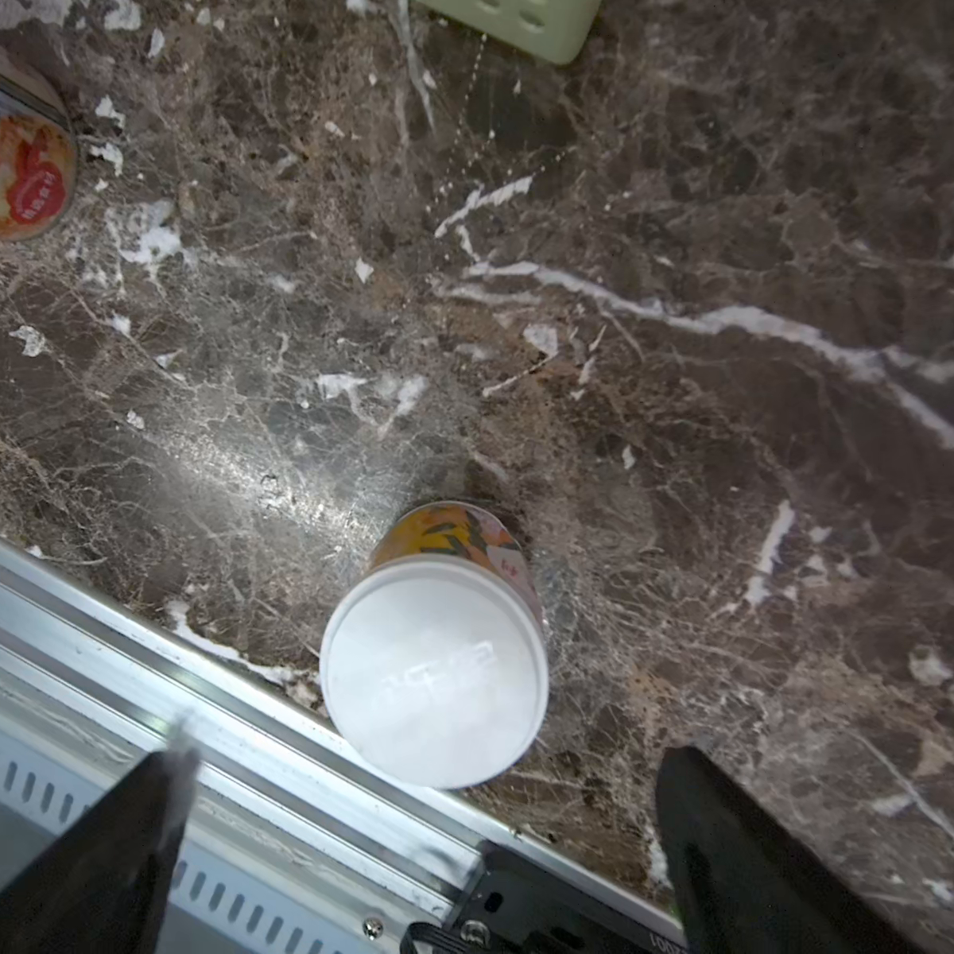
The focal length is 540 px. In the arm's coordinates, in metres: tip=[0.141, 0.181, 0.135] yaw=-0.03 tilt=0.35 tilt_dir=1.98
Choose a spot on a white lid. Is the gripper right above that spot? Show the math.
White lid: pixel (433, 661)
Spot straight below the gripper: (448, 641)
Offset right in the picture ~ -0.004 m
Offset up in the picture ~ -0.006 m
Picture right, in the arm's axes = (cos(yaw), sin(yaw)) = (cos(-0.03), sin(-0.03)) = (1.000, -0.030)
Picture up, in the arm's axes = (-sin(yaw), cos(yaw)) = (0.030, 1.000)
Move = offset right * picture right + offset up * picture up = -0.004 * (1.000, -0.030) + (-0.006) * (0.030, 1.000) = (-0.004, -0.006) m
Goal = tip + move = (0.141, 0.181) + (-0.004, -0.006) = (0.137, 0.175) m
Distance to move = sqrt((-0.004)**2 + (-0.006)**2) = 0.007 m
Lined up (within 0.02 m)? 0.007 < 0.02, so yes
